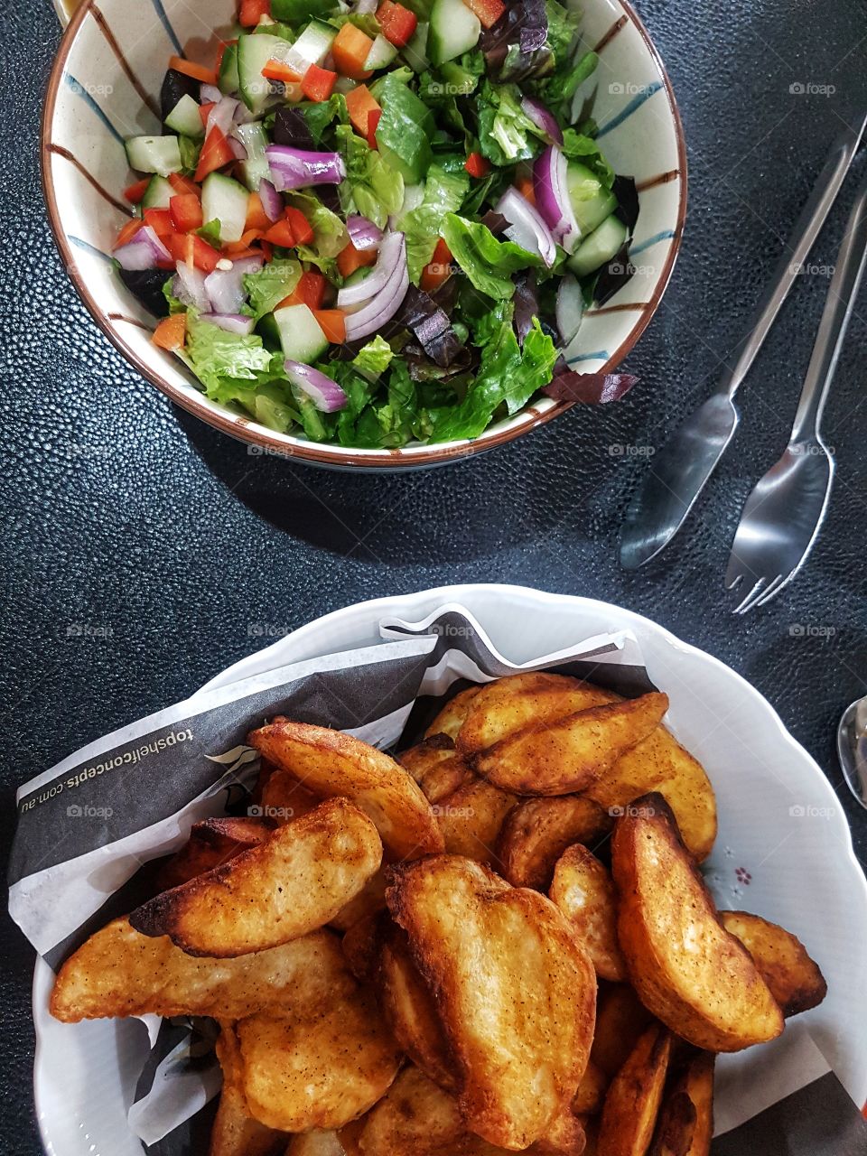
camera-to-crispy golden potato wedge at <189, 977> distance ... 35.4 centimetres
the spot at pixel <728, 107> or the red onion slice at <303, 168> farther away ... The spot at pixel <728, 107>
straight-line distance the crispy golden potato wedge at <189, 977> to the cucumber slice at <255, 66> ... 26.6 centimetres
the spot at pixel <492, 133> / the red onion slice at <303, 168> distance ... 5.8 centimetres
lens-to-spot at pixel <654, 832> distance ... 36.2 centimetres
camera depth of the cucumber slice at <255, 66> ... 37.9 centimetres
